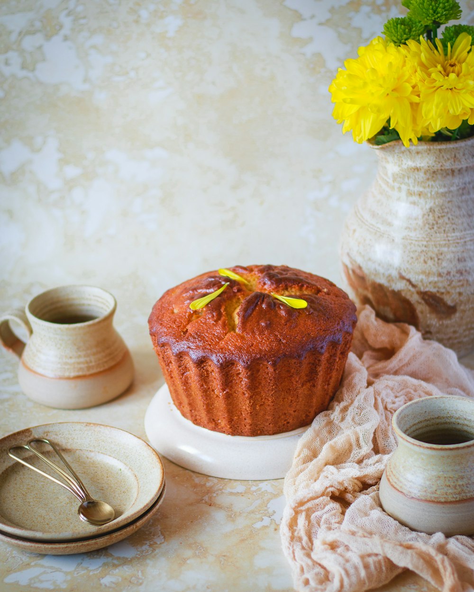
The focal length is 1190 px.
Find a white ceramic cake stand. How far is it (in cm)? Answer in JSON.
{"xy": [217, 445], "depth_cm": 101.6}
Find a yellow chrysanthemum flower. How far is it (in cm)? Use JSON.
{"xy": [376, 92], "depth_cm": 100.4}
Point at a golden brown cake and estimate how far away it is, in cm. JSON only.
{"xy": [253, 348], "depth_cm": 97.6}
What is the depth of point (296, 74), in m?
1.33
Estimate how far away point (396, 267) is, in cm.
110.9
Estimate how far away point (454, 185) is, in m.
1.08
